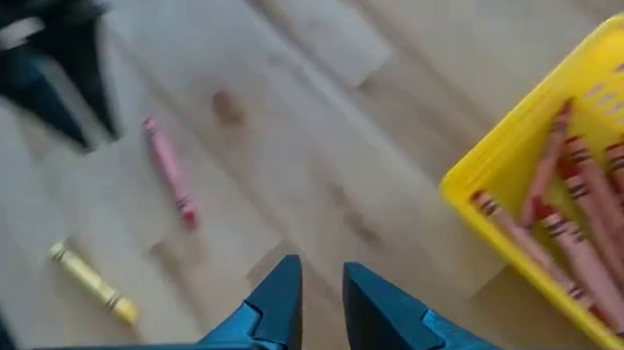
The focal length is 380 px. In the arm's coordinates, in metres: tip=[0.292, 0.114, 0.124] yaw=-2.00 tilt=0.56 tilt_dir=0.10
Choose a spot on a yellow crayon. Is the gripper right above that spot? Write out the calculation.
Yellow crayon: at (62, 255)
Going straight down, the gripper lands at: (377, 264)
Gap right in the image: about -0.242 m
Gap up in the image: about 0.004 m
Image right, in the arm's axes = (cos(yaw), sin(yaw)) = (cos(-2.00), sin(-2.00)) = (-0.416, -0.909)
Image up, in the arm's axes = (-sin(yaw), cos(yaw)) = (0.909, -0.416)
Move = gap right * image right + gap up * image up = -0.242 * (-0.416, -0.909) + 0.004 * (0.909, -0.416) = (0.104, 0.218) m
New position = tip + move = (0.292, 0.114) + (0.104, 0.218) = (0.396, 0.332) m
Distance to move = sqrt(0.104^2 + 0.218^2) = 0.242 m
Lined up (within 0.02 m)? 0.242 >= 0.02, so no
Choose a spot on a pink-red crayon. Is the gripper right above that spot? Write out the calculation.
Pink-red crayon: at (164, 151)
Going straight down, the gripper lands at: (377, 264)
Gap right in the image: about -0.154 m
Gap up in the image: about 0.082 m
Image right, in the arm's axes = (cos(yaw), sin(yaw)) = (cos(-2.00), sin(-2.00)) = (-0.416, -0.909)
Image up, in the arm's axes = (-sin(yaw), cos(yaw)) = (0.909, -0.416)
Move = gap right * image right + gap up * image up = -0.154 * (-0.416, -0.909) + 0.082 * (0.909, -0.416) = (0.139, 0.106) m
New position = tip + move = (0.292, 0.114) + (0.139, 0.106) = (0.431, 0.220) m
Distance to move = sqrt(0.139^2 + 0.106^2) = 0.175 m
Lined up (within 0.02 m)? 0.175 >= 0.02, so no
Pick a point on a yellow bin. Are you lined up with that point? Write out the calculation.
Yellow bin: at (609, 74)
Going straight down, the gripper lands at: (377, 264)
Gap right in the image: about 0.119 m
Gap up in the image: about 0.096 m
Image right, in the arm's axes = (cos(yaw), sin(yaw)) = (cos(-2.00), sin(-2.00)) = (-0.416, -0.909)
Image up, in the arm's axes = (-sin(yaw), cos(yaw)) = (0.909, -0.416)
Move = gap right * image right + gap up * image up = 0.119 * (-0.416, -0.909) + 0.096 * (0.909, -0.416) = (0.038, -0.148) m
New position = tip + move = (0.292, 0.114) + (0.038, -0.148) = (0.330, -0.034) m
Distance to move = sqrt(0.038^2 + (-0.148)^2) = 0.153 m
Lined up (within 0.02 m)? 0.153 >= 0.02, so no
